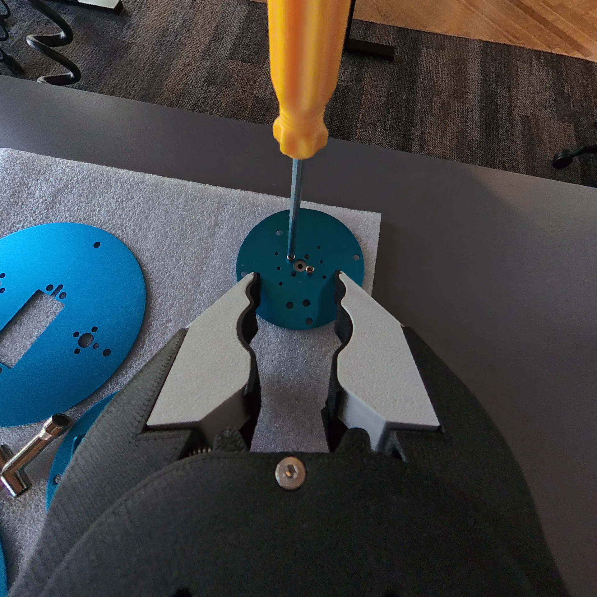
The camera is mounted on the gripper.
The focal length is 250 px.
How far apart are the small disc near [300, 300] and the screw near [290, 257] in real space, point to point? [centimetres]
2.7
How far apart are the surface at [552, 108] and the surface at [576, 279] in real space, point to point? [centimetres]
176.2
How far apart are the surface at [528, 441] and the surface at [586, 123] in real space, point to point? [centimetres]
189.7
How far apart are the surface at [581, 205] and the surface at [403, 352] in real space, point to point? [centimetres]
22.1
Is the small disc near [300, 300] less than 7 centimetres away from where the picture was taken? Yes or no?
no
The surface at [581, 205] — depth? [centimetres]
18.5
